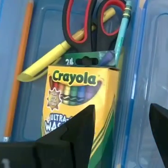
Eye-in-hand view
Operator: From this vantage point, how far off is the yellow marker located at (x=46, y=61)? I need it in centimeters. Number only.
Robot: 16.6
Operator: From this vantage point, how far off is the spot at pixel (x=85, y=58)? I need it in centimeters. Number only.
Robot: 14.3
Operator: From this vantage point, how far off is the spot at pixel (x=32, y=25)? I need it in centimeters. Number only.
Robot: 19.7
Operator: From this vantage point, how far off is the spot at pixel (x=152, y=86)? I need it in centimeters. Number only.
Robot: 17.3
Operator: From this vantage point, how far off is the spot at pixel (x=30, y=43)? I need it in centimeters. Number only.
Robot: 19.6
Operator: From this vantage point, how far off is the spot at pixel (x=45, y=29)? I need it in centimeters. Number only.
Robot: 19.9
